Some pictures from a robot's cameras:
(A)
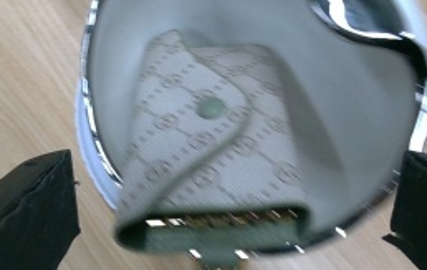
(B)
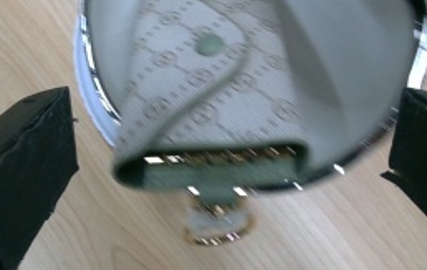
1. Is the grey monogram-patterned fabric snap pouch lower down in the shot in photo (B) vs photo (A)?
No
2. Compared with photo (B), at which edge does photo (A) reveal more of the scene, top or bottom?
Top
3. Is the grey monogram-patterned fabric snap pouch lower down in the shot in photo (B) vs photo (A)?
No
